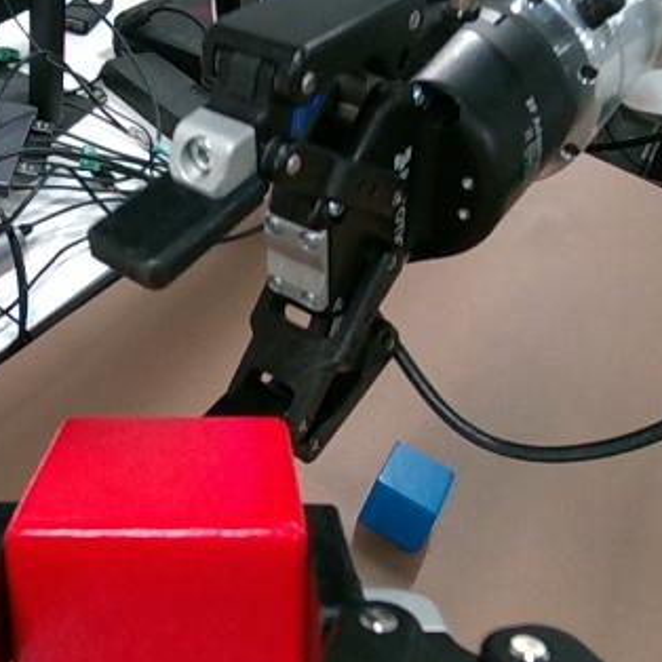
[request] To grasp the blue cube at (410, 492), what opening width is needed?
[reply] 4.8 centimeters
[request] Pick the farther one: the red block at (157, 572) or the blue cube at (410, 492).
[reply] the blue cube
